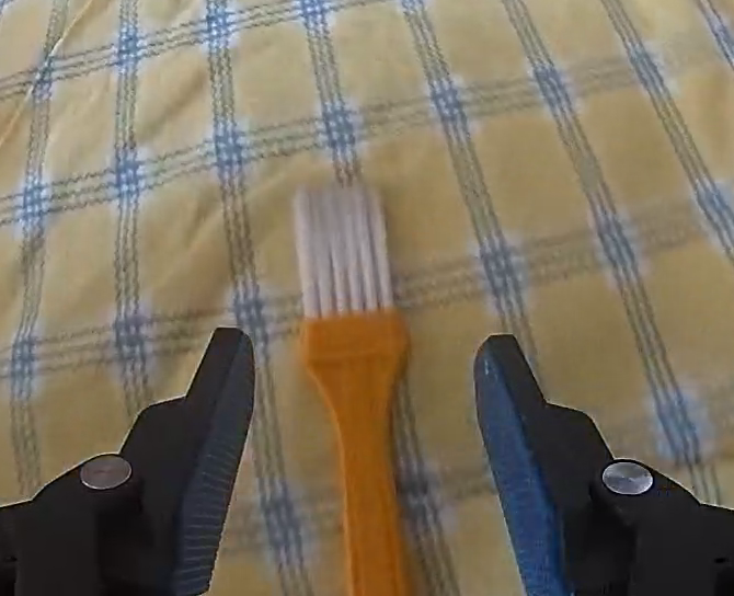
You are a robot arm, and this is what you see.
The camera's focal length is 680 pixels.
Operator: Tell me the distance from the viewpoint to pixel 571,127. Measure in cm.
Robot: approx. 16.4 centimeters
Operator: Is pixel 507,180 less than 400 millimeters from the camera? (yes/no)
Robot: yes
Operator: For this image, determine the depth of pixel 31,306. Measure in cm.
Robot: approx. 15.9 centimeters
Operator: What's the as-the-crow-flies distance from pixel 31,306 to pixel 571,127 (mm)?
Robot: approx. 147 millimeters
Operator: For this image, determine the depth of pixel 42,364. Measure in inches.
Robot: approx. 6.1 inches
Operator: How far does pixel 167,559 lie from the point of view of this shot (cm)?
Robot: approx. 6.6 centimeters
